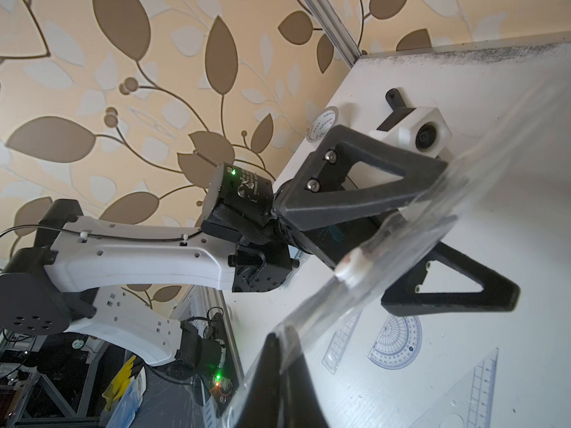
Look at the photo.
How far is the spot at pixel [224, 29] away from the spot at pixel [518, 71]? (in centimetres) -> roughly 56.9 cm
Next: the spot at pixel [3, 100] or the spot at pixel [522, 16], which is closer to the camera? -> the spot at pixel [522, 16]
Next, the distance between the spot at pixel [373, 161] and the spot at pixel [522, 16]. (in centimetres) -> roughly 43.5 cm
Which has the lower depth value, the spot at pixel [518, 71] or the spot at pixel [373, 161]? -> the spot at pixel [373, 161]
How far does the spot at pixel [3, 100] sit from the spot at pixel [205, 222]? (in centimetres) -> roughly 56.6 cm
Depth check: is the spot at pixel [224, 29] in front of the spot at pixel [205, 222] from the camera's point of view? -> no
Depth reading at the spot at pixel [92, 124]? (in centimetres) -> roughly 52.8 cm
